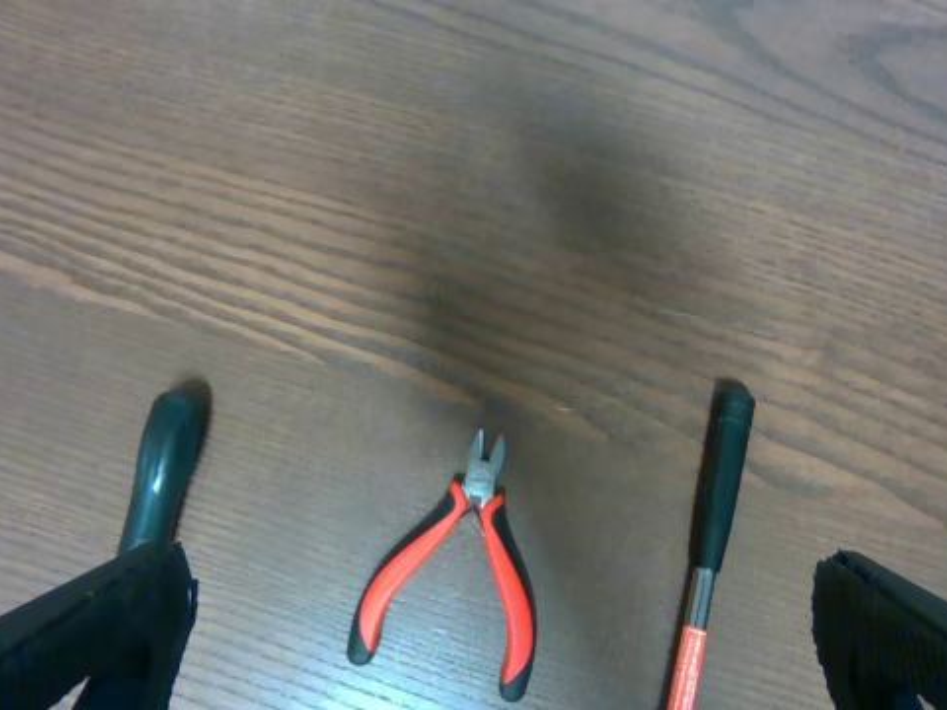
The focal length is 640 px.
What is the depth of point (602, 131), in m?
0.335
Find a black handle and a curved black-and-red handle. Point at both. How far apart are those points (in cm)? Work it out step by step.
Black handle: pixel (734, 403), depth ≈ 29.2 cm
Curved black-and-red handle: pixel (415, 549), depth ≈ 26.8 cm
Gap in the image plane ≈ 15.4 cm
Depth gap = 29.2 - 26.8 = 2.4 cm
Total distance = √(gap in the image plane² + depth gap²) = √(15.4² + 2.4²) = 15.6 cm
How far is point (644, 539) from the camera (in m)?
0.285
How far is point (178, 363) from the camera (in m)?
0.292
